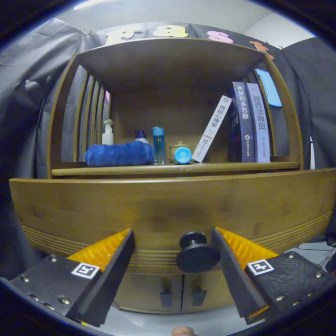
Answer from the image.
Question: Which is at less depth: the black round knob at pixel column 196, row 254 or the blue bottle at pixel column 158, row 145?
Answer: black round knob

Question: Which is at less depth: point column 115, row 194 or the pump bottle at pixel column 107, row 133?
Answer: point column 115, row 194

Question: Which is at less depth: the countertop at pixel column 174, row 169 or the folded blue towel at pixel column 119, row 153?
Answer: countertop

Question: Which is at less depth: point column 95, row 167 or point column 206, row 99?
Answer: point column 95, row 167

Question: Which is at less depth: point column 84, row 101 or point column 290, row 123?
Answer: point column 290, row 123

